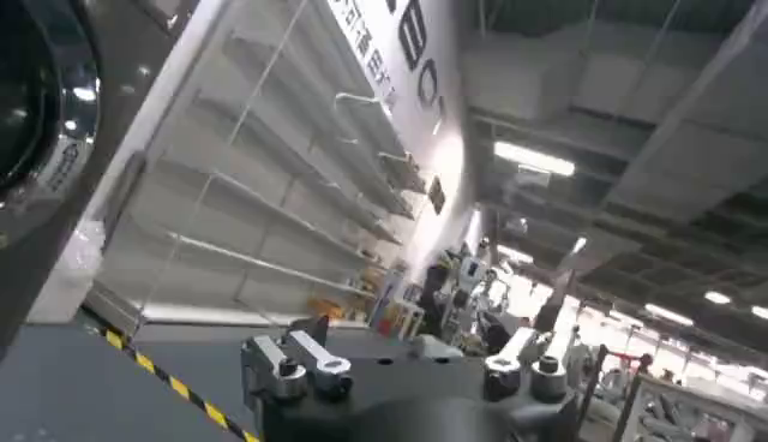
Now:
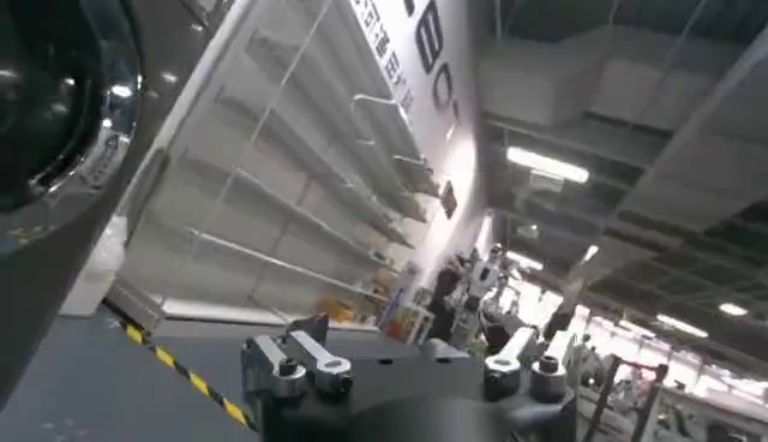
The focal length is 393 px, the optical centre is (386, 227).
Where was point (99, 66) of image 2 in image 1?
[52, 72]
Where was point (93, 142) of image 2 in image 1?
[51, 148]
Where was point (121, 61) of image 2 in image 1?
[79, 66]
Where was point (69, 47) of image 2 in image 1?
[19, 53]
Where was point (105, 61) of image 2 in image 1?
[59, 67]
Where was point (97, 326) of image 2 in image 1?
[75, 332]
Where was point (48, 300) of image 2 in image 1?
[11, 310]
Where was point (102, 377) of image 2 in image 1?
[78, 385]
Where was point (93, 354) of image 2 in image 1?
[69, 362]
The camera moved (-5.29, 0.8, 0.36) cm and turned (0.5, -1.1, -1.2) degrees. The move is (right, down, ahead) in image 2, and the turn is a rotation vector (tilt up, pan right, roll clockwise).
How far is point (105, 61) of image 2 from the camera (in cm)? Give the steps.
Match in image 1: (59, 67)
Lens distortion: small
Without the rotation = (59, 67) rotated by (-0.5, 1.1, 1.2) degrees = (76, 67)
Parallax in x = 76 - 105 = -29 px
Pixels from centre = 76 - 386 = -310 px
Depth = (focal length * move right - pixels from centre * move ahead) / parallax = (393 * (-5.29) - (-310) * 0.36) / (-29) = (-2078.97 - (-111.6)) / (-29) = -1967.37 / (-29) = 67.8 cm
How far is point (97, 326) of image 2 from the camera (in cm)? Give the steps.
Match in image 1: (75, 332)
Lens distortion: small
Without the rotation = (75, 332) rotated by (-0.5, 1.1, 1.2) degrees = (84, 328)
Parallax in x = 84 - 97 = -13 px
Pixels from centre = 84 - 386 = -302 px
Depth = (focal length * move right - pixels from centre * move ahead) / parallax = (393 * (-5.29) - (-302) * 0.36) / (-13) = (-2078.97 - (-108.72)) / (-13) = -1970.25 / (-13) = 151.6 cm
